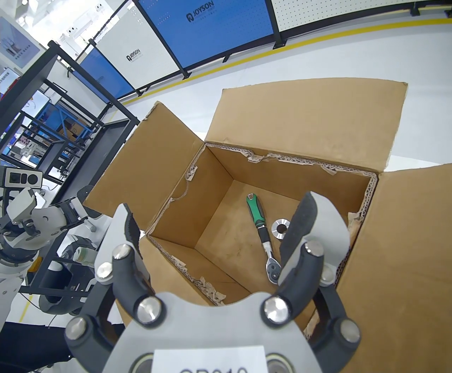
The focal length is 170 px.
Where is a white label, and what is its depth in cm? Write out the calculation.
Location: (248, 359)
Endpoints: (153, 359), (265, 359)
Size in the image = 265 - 153 = 112 px
True size: about 3.7 cm
Depth = focal length * true size / size in the image = 170 * 3.7 / 112 = 5.6 cm
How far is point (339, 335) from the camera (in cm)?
6.3
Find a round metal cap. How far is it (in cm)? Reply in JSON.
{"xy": [275, 307], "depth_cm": 6.0}
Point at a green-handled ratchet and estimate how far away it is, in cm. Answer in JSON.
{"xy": [273, 268], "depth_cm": 31.8}
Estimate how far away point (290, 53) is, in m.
1.649
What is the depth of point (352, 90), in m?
0.228
